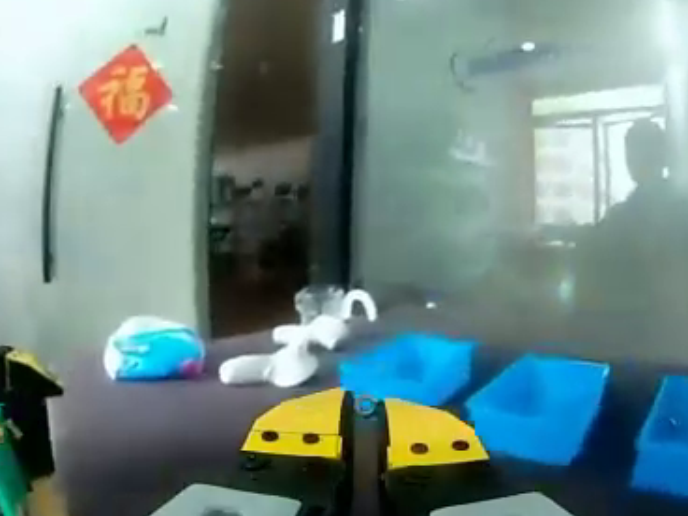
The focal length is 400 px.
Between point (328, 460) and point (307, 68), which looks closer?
point (328, 460)

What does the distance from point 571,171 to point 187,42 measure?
1701mm

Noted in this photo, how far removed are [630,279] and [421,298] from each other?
445mm

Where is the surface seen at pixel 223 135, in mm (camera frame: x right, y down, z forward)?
(-537, -523, 1627)

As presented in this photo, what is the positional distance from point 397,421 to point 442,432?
12 millimetres

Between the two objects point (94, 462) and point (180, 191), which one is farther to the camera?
point (180, 191)

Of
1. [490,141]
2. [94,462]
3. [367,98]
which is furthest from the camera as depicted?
[367,98]

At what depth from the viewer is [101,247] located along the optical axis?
1.460 m

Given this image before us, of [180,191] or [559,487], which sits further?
[180,191]

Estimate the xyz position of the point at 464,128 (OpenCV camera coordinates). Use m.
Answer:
(0.235, -0.251, 0.718)

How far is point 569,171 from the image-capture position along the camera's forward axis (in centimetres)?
56.9

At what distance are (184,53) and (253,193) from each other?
782 millimetres

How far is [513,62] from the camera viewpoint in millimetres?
613

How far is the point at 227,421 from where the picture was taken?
0.414 metres

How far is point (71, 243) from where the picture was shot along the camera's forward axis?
4.527ft

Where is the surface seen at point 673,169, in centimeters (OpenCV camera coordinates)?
(49.2, -11.7, 43.1)

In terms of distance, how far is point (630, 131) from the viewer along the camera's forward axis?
47.5 centimetres

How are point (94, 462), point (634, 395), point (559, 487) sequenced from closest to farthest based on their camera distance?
point (559, 487)
point (94, 462)
point (634, 395)

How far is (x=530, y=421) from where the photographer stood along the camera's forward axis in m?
0.310

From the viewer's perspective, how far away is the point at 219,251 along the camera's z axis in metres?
1.718

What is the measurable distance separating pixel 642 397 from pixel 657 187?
0.314 metres

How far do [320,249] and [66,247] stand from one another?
1160 millimetres

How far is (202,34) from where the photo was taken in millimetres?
1568
